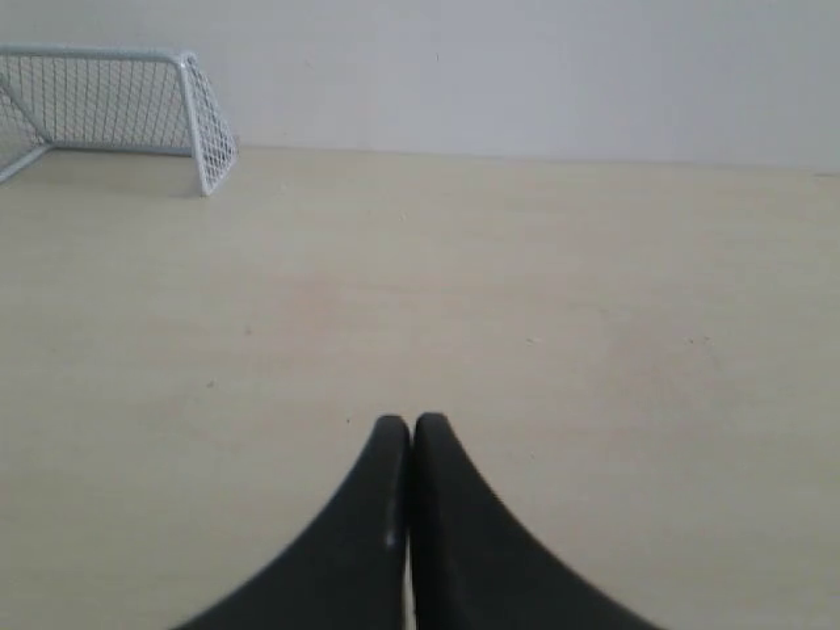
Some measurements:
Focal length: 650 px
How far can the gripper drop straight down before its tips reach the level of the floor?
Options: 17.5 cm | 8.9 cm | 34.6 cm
17.5 cm
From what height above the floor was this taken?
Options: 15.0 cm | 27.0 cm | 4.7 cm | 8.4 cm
27.0 cm
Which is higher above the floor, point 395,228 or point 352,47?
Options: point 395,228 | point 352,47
point 352,47
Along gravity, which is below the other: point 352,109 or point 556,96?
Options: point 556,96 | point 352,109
point 352,109
